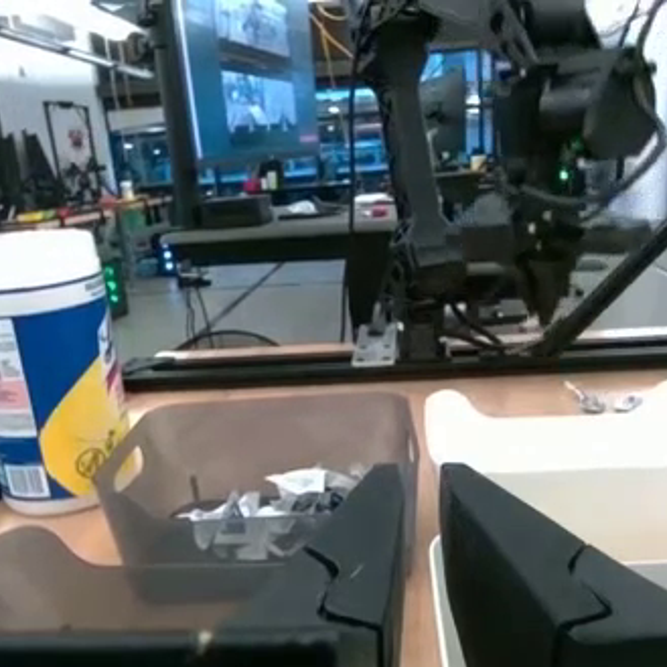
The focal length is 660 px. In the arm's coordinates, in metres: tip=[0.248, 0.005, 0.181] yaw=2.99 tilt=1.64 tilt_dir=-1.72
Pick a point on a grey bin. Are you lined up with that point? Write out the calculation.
Grey bin: at (215, 445)
Going straight down, the gripper lands: below the picture
Gap right in the picture ≈ -0.125 m
Gap up in the picture ≈ 0.354 m
Picture right, in the arm's axes = (cos(yaw), sin(yaw)) = (cos(2.99), sin(2.99)) = (-0.989, 0.151)
Picture up, in the arm's axes = (-sin(yaw), cos(yaw)) = (-0.151, -0.989)
Move = gap right * picture right + gap up * picture up = -0.125 * (-0.989, 0.151) + 0.354 * (-0.151, -0.989) = (0.070, -0.369) m
Target = tip + move = (0.248, 0.005) + (0.070, -0.369) = (0.318, -0.364) m
Distance to move = sqrt(0.070^2 + (-0.369)^2) = 0.376 m
Lined up (within 0.02 m)? 0.376 >= 0.02, so no
